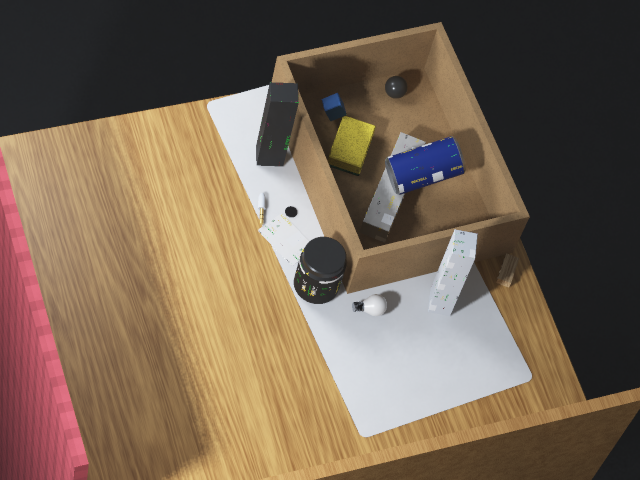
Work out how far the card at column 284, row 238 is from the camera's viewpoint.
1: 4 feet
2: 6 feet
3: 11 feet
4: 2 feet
3
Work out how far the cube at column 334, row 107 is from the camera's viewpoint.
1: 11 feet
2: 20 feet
1
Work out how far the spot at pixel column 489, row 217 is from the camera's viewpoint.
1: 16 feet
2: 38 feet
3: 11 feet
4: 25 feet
3
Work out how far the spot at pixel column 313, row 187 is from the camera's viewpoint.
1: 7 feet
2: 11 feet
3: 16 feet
2
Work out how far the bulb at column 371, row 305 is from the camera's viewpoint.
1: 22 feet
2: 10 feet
2
